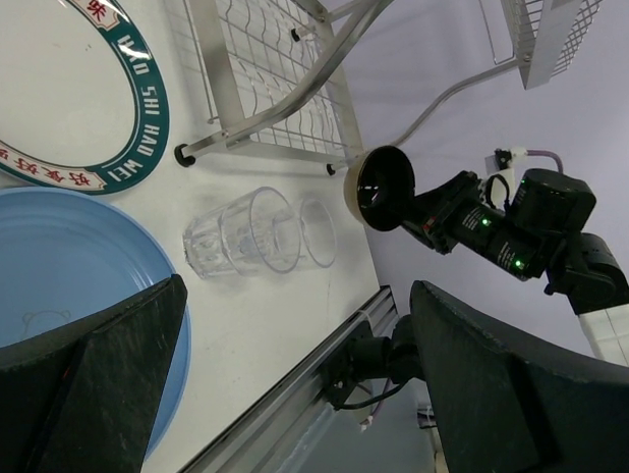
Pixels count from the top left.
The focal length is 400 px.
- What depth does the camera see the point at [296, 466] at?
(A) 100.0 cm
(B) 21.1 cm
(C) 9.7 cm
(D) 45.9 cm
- D
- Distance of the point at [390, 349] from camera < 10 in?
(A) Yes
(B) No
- B
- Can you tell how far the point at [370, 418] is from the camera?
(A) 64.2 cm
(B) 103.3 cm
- A
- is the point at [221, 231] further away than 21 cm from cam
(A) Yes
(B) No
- A
